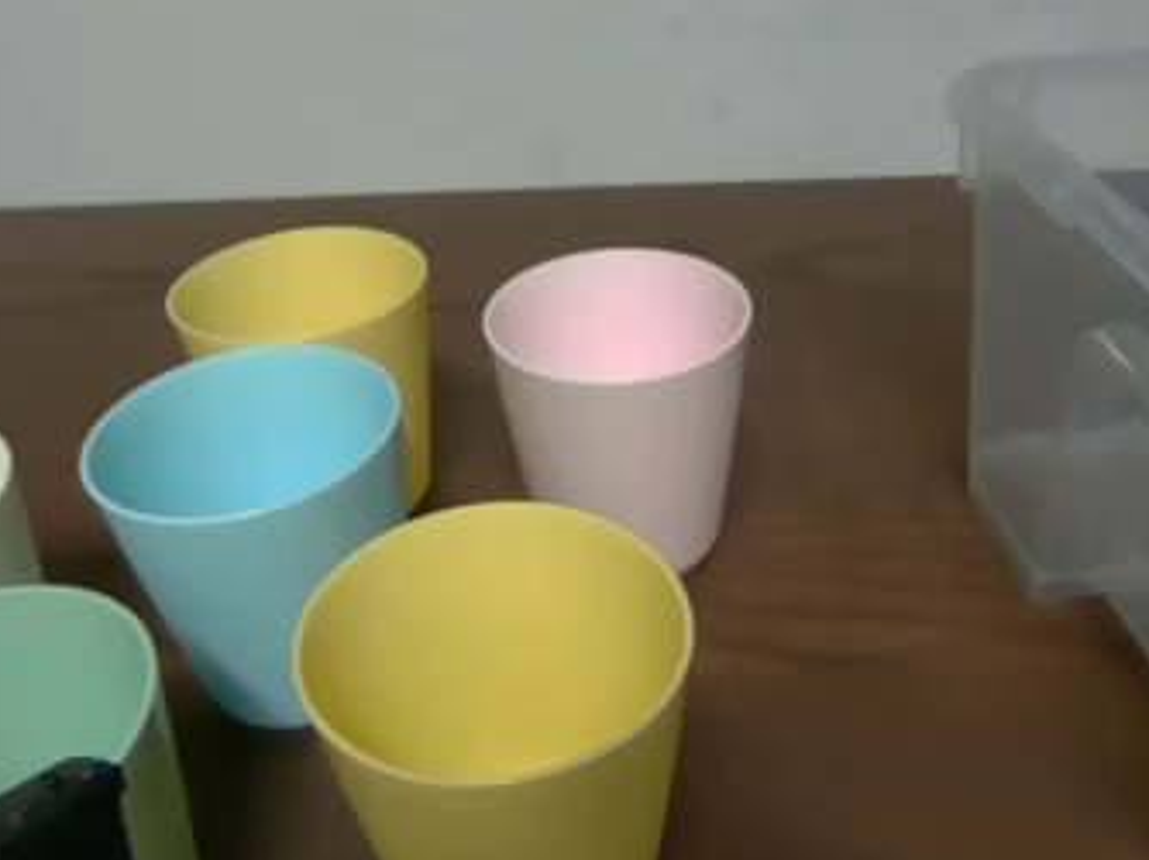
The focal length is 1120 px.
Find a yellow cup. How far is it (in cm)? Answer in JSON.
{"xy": [500, 631], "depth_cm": 25.3}
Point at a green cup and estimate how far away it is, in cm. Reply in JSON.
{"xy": [1, 686], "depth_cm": 23.3}
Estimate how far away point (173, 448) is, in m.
0.30
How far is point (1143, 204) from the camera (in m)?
0.34
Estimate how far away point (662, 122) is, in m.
0.57
